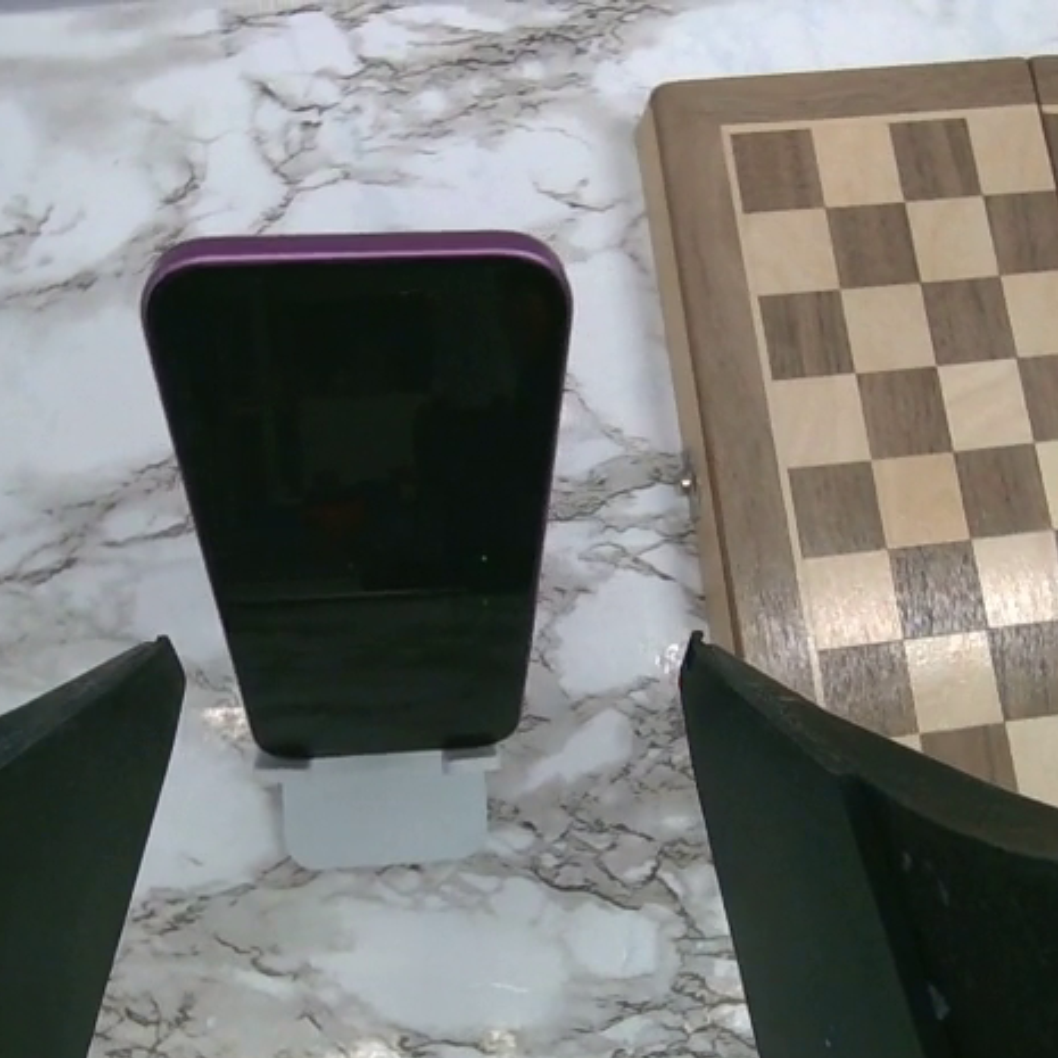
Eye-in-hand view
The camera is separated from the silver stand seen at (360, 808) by 28.6 cm.
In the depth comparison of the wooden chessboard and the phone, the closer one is the phone.
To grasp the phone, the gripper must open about 7.0 cm.
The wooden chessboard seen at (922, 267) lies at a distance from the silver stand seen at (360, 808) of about 26.9 cm.
